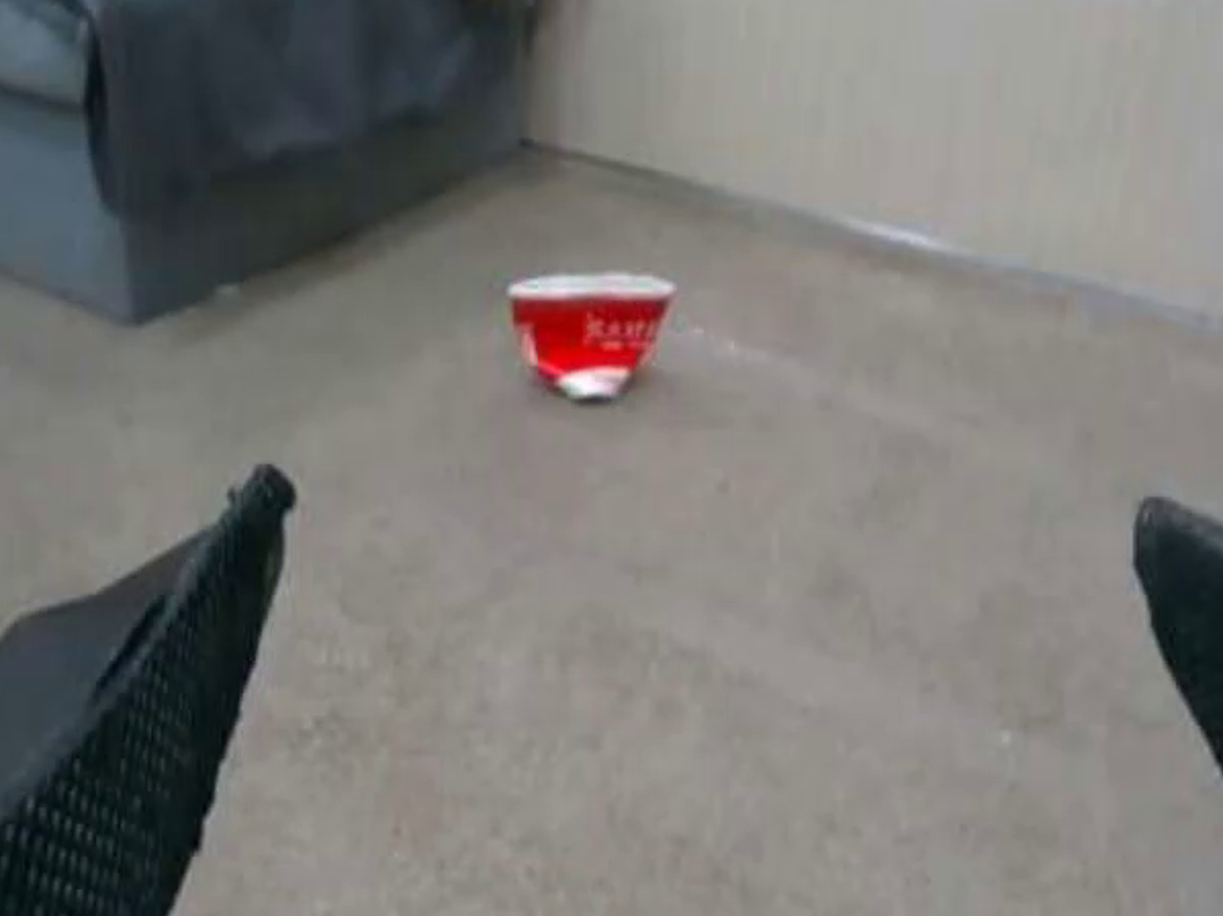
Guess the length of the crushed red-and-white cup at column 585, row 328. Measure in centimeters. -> Approx. 13.4 centimeters.
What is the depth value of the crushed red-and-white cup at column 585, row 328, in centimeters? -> Approx. 96.6 centimeters.
